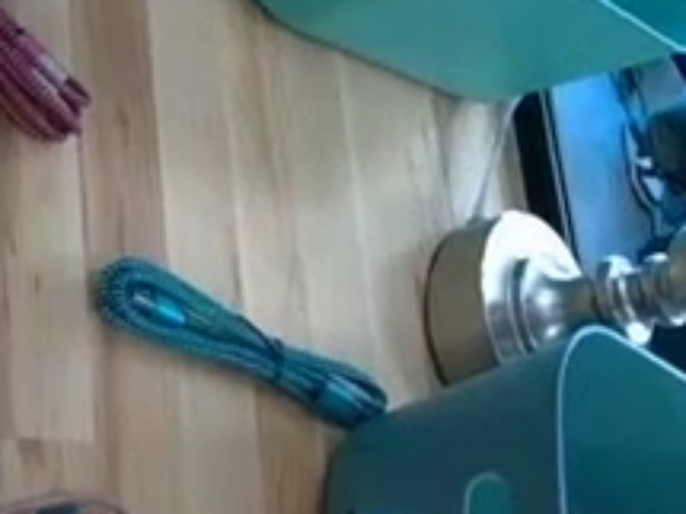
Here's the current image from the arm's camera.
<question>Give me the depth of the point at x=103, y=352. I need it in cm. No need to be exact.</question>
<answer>About 38 cm from the camera.</answer>
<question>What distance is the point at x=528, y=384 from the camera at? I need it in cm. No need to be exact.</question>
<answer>Around 40 cm.</answer>
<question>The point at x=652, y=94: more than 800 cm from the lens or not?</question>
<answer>No</answer>
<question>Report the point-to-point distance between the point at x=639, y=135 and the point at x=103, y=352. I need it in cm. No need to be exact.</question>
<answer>roughly 311 cm</answer>
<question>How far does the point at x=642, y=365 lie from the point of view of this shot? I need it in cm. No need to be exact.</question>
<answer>I'd say 46 cm.</answer>
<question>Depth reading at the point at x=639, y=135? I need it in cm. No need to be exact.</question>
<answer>Roughly 332 cm from the viewpoint.</answer>
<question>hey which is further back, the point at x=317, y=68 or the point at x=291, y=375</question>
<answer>My answer is the point at x=317, y=68.</answer>
